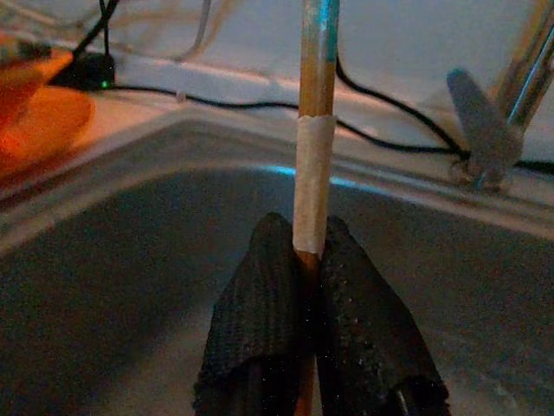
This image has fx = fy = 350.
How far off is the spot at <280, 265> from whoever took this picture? The camera is 0.071 metres from the spot at <280, 265>.
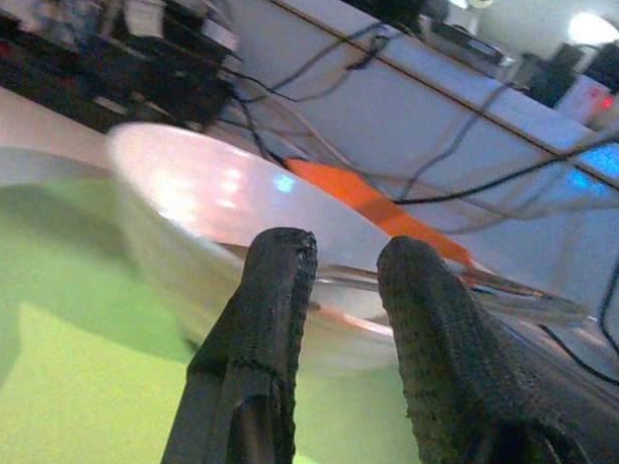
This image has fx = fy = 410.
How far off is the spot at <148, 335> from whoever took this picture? The camera is 0.168 metres from the spot at <148, 335>.
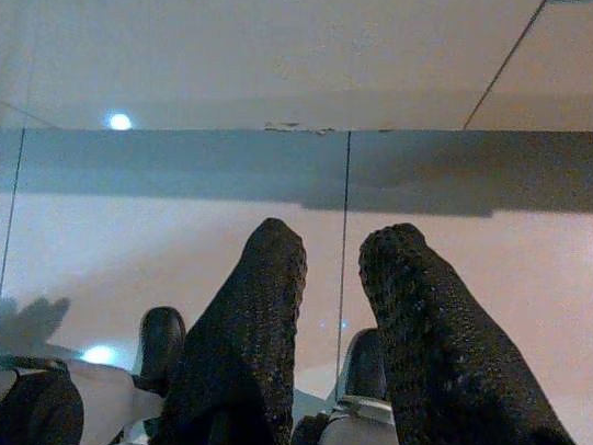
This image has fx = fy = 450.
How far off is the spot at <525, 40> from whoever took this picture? The camera is 0.313 metres from the spot at <525, 40>.
